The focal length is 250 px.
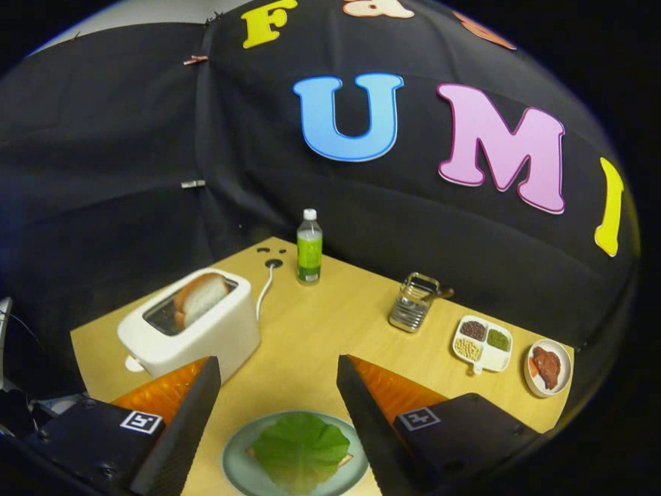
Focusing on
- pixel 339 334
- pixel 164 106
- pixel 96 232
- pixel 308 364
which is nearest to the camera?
pixel 308 364

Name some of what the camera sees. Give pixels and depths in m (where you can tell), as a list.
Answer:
- metal rack [413,303]: 0.487 m
- white toaster [192,332]: 0.230 m
- green bottle [309,248]: 0.598 m
- round grey-green plate [238,466]

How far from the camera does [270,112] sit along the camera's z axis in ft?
2.272

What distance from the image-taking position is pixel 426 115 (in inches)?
19.24

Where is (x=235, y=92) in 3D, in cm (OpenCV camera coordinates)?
(-31.7, -69.2, 71.2)

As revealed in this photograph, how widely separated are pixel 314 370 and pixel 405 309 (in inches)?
9.33

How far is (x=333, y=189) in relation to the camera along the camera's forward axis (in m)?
0.715

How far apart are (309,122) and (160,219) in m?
0.657

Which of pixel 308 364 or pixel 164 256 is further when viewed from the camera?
pixel 164 256

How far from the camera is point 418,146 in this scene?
540 mm

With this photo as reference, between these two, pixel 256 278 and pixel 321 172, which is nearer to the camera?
pixel 256 278

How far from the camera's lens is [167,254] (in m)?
0.814

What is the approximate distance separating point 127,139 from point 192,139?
27.7 centimetres

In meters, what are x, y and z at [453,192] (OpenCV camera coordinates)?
(0.308, -0.156, 0.545)

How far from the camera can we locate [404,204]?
0.628 meters

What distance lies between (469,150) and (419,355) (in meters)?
0.523

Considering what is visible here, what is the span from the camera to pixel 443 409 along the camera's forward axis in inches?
2.68

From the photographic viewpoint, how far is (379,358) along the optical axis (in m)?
0.413
